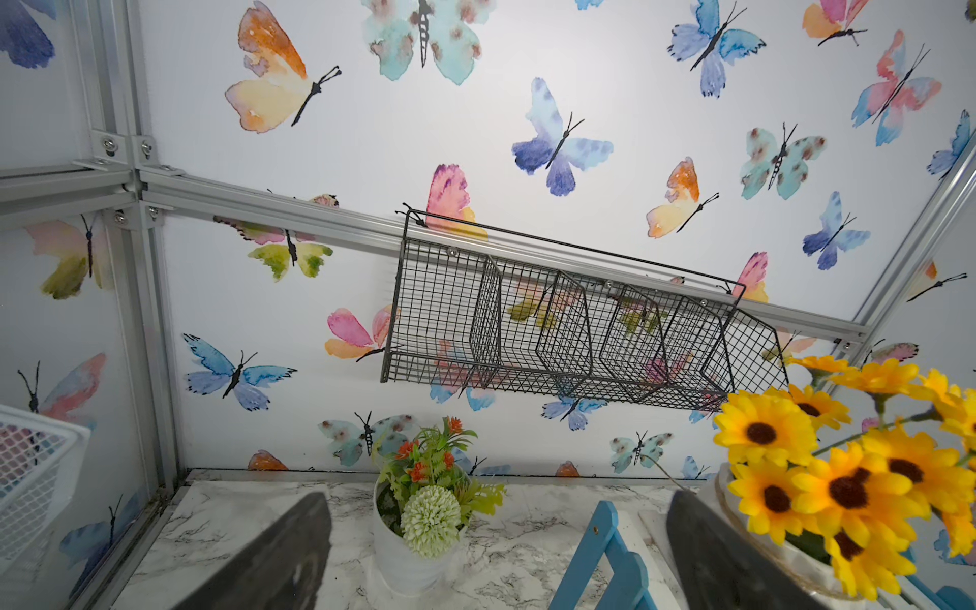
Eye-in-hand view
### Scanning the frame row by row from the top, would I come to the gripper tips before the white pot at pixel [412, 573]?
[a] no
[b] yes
b

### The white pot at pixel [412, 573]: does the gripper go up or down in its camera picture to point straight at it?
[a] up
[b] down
b

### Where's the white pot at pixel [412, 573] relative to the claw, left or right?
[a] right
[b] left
b

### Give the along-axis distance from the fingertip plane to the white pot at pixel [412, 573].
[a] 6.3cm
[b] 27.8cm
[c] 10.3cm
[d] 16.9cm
d

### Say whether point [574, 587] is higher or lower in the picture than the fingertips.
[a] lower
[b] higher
a

